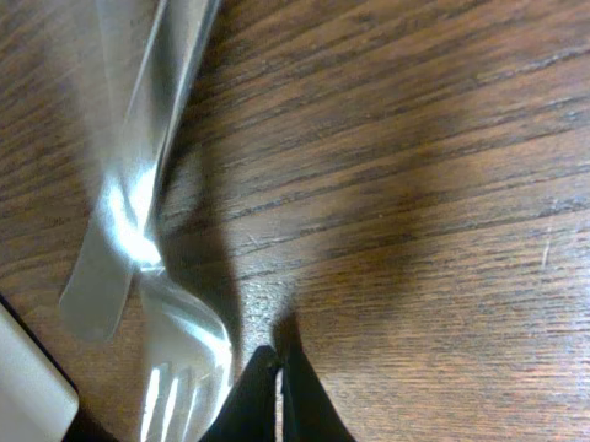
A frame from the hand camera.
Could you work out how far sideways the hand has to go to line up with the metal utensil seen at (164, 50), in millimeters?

The left/right gap between the gripper fingers and the metal utensil seen at (164, 50) measures 19 mm to the left.

